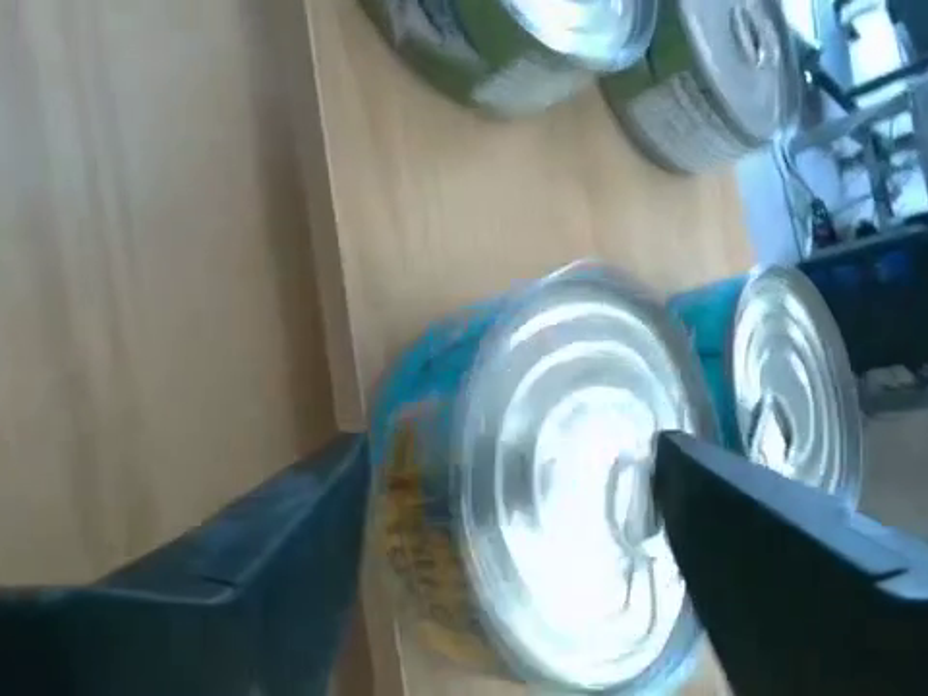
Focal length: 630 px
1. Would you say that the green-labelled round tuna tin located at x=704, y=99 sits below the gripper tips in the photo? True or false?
False.
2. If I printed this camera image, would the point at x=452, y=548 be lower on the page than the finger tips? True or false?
True.
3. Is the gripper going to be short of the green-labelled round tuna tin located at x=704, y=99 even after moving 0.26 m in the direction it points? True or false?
False.
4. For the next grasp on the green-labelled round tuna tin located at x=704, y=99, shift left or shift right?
Right.
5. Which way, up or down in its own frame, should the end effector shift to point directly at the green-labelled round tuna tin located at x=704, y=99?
Up.
